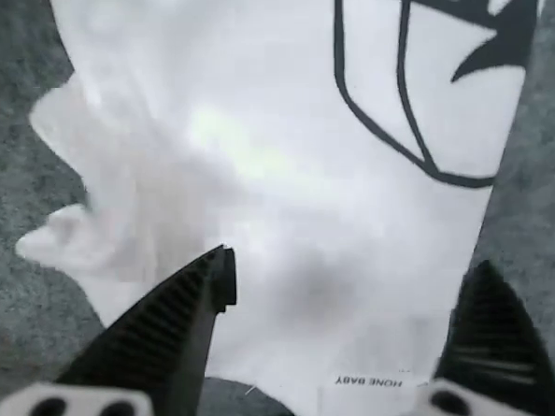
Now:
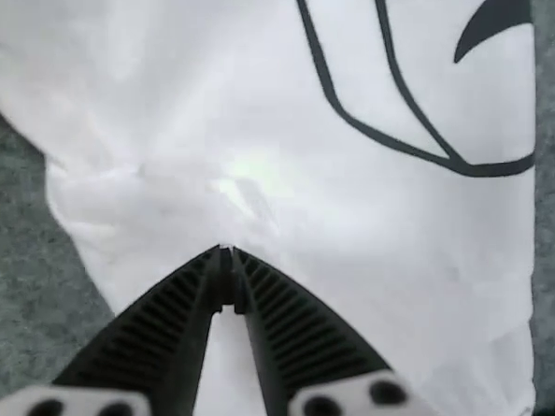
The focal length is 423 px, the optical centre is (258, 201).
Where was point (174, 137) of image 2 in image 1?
[202, 77]
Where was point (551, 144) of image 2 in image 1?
[516, 178]
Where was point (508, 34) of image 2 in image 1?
[502, 70]
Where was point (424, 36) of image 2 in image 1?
[433, 53]
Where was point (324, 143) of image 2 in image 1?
[325, 119]
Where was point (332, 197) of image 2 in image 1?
[318, 166]
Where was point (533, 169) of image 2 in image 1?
[489, 189]
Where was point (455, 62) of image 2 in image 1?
[452, 81]
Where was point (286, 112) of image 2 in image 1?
[300, 83]
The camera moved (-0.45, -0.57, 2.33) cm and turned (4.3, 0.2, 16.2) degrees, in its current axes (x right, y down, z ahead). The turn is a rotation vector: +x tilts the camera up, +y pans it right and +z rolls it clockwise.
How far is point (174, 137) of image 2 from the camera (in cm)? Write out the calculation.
In image 1: (202, 77)
Lens distortion: small
Corrected for the turn = (202, 77) rotated by (-4.3, -0.2, -16.2) degrees = (174, 131)
Disparity in y = 131 − 137 = -6 px, too small to triangulate
Depth ≈ 12.6 cm
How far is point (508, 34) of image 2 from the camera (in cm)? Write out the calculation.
In image 1: (502, 70)
Lens distortion: small
Corrected for the turn = (502, 70) rotated by (-4.3, -0.2, -16.2) degrees = (453, 44)
Disparity in x = 453 − 508 = -55 px
Pixels from centre = 453 − 258 = 195 px
Depth = (focal length × move right − pixels from centre × move ahead) / disparity = (423 × (-0.45) − 195 × 2.33) / (-55) = (-190.35 − 454.35) / (-55) = -644.7 / (-55) = 11.7 cm
